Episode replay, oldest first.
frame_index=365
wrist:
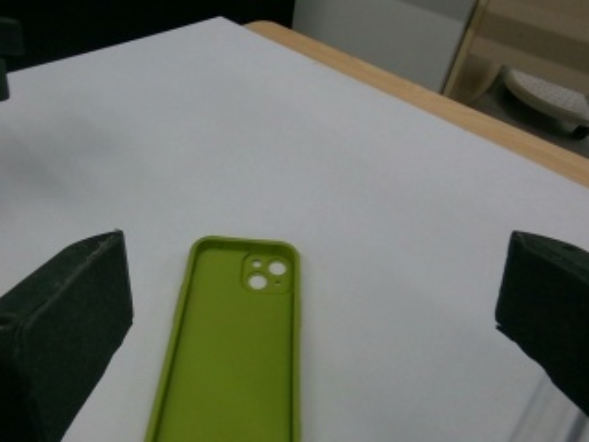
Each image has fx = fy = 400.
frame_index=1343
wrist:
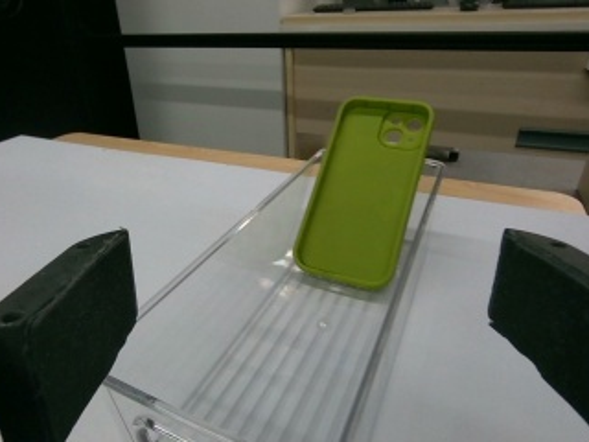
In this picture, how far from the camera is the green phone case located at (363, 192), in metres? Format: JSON {"estimate_m": 0.314}
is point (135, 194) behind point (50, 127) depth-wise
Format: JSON {"estimate": false}
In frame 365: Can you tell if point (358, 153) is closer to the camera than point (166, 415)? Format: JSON {"estimate": false}
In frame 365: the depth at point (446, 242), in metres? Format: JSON {"estimate_m": 0.319}
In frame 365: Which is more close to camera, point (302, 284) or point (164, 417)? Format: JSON {"estimate": "point (164, 417)"}
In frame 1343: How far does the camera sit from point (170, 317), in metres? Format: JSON {"estimate_m": 0.184}
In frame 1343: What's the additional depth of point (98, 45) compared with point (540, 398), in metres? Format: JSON {"estimate_m": 1.196}
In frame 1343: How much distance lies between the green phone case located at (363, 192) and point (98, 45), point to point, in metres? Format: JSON {"estimate_m": 1.467}
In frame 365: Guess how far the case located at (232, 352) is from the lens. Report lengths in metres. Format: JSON {"estimate_m": 0.234}
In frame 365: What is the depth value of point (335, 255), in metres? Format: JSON {"estimate_m": 0.298}
